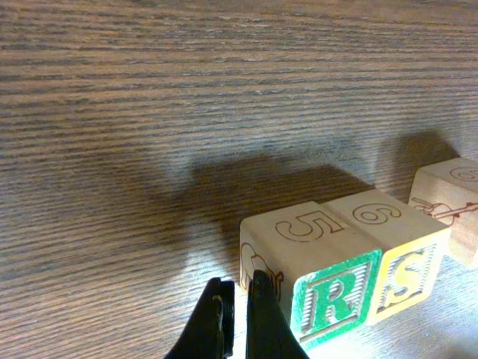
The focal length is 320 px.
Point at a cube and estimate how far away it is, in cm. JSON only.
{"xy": [318, 257], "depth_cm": 8.6}
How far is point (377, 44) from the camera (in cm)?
10.2
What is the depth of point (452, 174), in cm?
12.9
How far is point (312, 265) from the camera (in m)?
0.083
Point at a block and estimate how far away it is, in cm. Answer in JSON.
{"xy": [468, 193], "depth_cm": 11.8}
